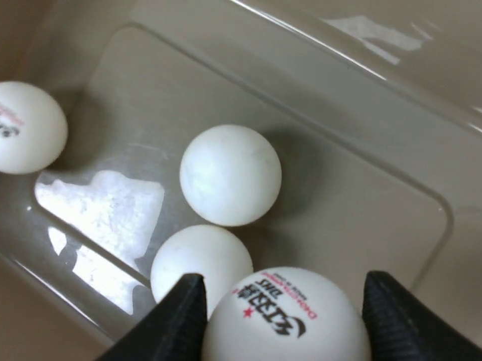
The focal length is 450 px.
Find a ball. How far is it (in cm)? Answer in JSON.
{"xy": [14, 124], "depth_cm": 17.8}
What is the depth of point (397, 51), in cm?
18.3
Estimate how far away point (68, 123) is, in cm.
21.1
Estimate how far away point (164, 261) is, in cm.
16.6
